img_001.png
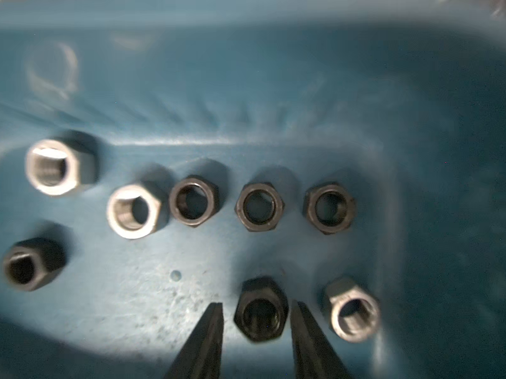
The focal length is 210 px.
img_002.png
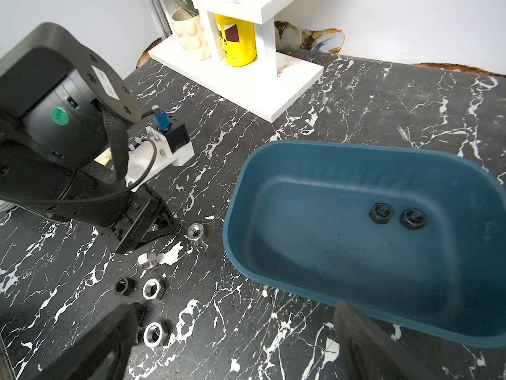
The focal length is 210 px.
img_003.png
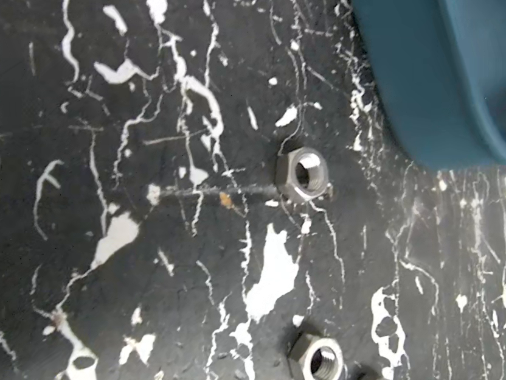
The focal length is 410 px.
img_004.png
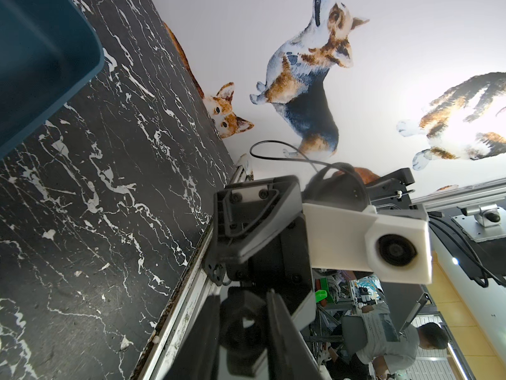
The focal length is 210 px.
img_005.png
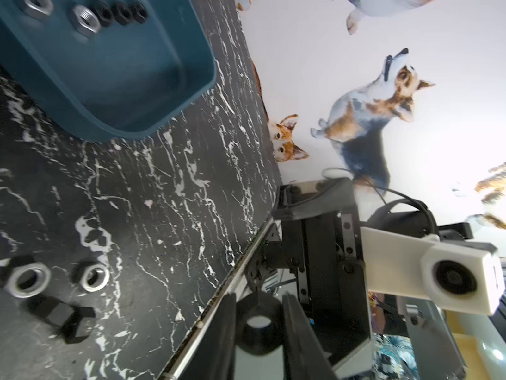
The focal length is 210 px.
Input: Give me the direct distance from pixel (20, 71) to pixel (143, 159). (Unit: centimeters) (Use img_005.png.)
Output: The distance is about 12.9 cm.
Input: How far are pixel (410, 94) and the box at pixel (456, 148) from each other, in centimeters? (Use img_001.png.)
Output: Close to 2.3 cm.
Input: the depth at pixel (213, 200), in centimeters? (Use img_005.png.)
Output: About 39.8 cm from the camera.
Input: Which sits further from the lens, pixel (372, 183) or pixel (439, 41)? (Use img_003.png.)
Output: It's pixel (372, 183).
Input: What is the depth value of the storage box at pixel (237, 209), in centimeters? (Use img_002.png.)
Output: Maybe 24.8 cm.
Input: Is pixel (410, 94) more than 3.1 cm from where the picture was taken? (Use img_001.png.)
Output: Yes.
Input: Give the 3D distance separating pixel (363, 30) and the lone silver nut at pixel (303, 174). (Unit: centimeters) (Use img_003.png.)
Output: It's about 8.4 cm.
